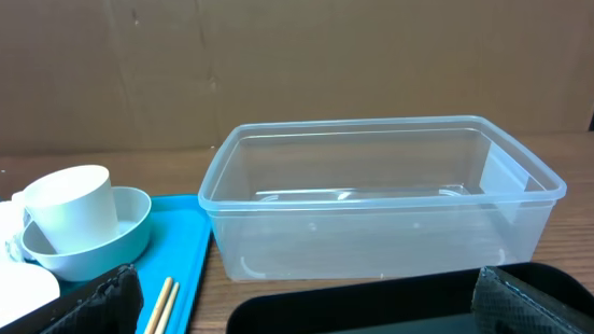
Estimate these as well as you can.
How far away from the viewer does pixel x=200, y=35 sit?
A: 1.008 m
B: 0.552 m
B
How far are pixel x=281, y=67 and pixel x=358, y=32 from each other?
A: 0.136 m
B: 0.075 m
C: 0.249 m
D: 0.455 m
A
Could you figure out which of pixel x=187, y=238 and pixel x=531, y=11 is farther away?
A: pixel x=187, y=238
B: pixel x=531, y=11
B
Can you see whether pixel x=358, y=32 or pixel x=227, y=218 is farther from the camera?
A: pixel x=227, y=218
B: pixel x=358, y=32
B
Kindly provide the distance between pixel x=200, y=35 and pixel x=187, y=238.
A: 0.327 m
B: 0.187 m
A
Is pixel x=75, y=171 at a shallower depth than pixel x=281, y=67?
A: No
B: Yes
B
